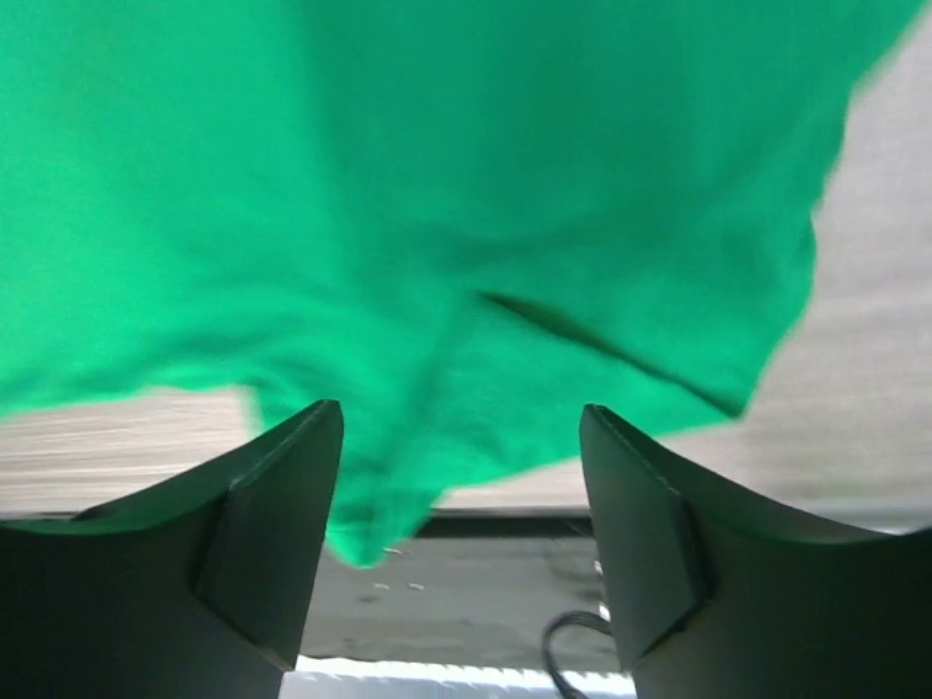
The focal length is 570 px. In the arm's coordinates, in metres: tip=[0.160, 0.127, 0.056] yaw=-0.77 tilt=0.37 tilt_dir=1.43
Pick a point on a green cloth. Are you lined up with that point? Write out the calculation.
Green cloth: pixel (474, 219)
Spot straight below the gripper: (489, 334)
Error right in the picture ≈ -0.005 m
Error up in the picture ≈ 0.038 m
Picture right, in the arm's axes = (cos(yaw), sin(yaw)) = (cos(-0.77), sin(-0.77)) = (0.718, -0.696)
Picture up, in the arm's axes = (-sin(yaw), cos(yaw)) = (0.696, 0.718)
Move = error right × picture right + error up × picture up = -0.005 × (0.718, -0.696) + 0.038 × (0.696, 0.718) = (0.023, 0.031) m
Goal = tip + move = (0.160, 0.127) + (0.023, 0.031) = (0.183, 0.158) m
Distance to move = √(0.023² + 0.031²) = 0.039 m
Lined up (within 0.02 m)? 0.039 ≥ 0.02, so no
